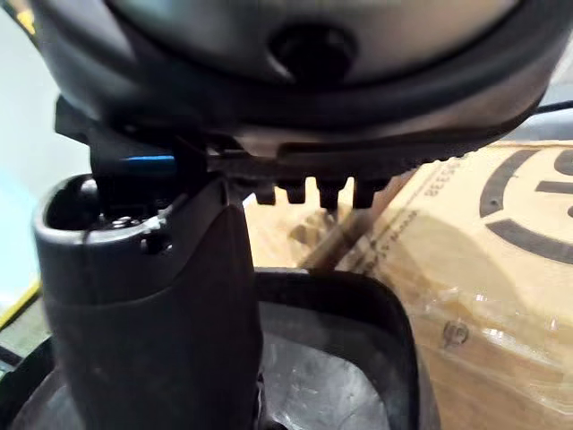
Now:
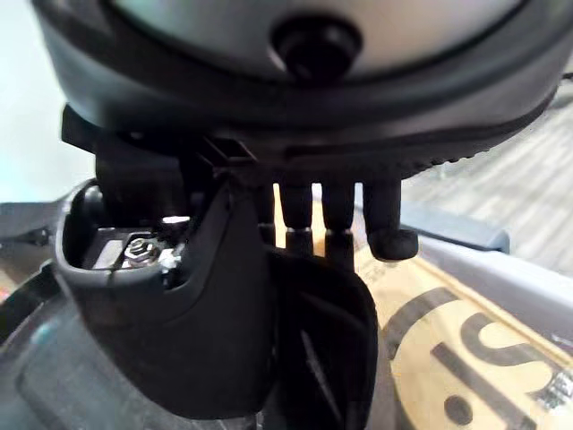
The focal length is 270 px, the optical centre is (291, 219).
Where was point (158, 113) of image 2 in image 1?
on the gripper
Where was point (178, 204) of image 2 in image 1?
moved
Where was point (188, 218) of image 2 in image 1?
moved
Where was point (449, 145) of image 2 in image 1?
on the gripper
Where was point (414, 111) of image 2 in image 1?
on the gripper
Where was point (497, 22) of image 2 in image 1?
on the gripper
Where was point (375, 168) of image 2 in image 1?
on the gripper
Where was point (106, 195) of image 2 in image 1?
on the gripper
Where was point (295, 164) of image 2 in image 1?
on the gripper
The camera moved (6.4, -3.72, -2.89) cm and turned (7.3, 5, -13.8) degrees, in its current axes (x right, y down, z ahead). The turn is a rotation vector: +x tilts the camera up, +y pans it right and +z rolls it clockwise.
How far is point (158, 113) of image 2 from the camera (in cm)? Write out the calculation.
Match in image 1: it moves with the camera, so can't triangulate
Estimated depth ≈ 5.4 cm
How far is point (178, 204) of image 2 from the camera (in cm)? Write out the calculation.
Match in image 1: it moved, so can't triangulate
Estimated depth ≈ 6.1 cm
